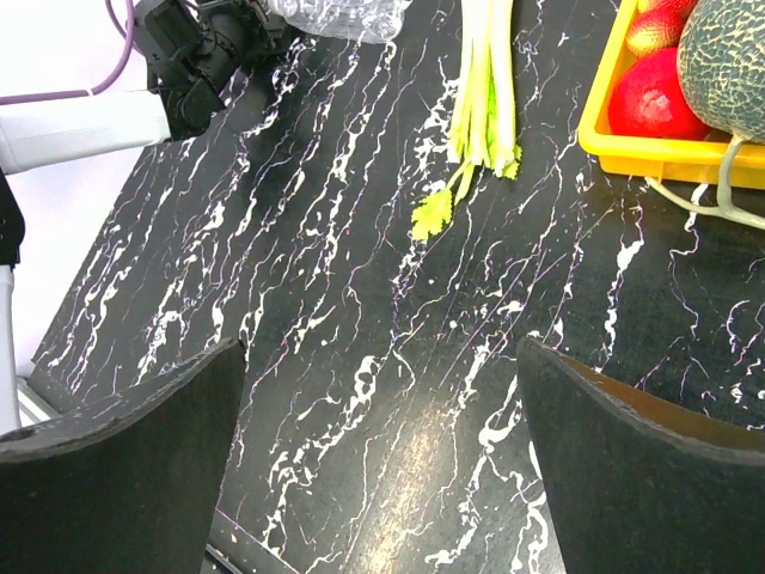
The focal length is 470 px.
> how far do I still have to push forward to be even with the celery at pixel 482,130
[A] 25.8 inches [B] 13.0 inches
[B]
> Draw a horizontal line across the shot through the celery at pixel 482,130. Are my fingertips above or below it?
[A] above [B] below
[B]
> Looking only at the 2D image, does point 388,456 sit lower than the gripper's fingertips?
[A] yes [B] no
[A]
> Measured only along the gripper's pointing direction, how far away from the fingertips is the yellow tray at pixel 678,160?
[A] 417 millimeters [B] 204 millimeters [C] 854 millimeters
[B]
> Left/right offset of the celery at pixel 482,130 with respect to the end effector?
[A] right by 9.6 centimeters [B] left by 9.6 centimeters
[A]
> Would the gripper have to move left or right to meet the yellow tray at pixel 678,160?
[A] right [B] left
[A]
